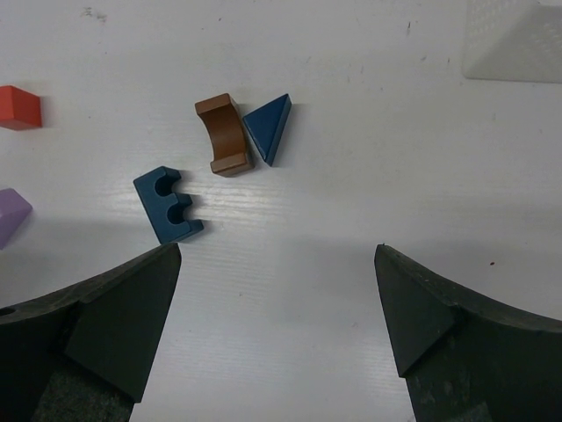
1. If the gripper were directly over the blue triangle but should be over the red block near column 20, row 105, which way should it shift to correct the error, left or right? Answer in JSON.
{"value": "left"}
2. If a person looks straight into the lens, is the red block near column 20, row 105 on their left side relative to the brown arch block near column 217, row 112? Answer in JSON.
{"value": "no"}
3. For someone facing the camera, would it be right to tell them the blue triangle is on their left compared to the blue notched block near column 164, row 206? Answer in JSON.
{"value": "yes"}
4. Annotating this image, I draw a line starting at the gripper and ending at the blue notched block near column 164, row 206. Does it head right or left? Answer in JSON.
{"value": "left"}
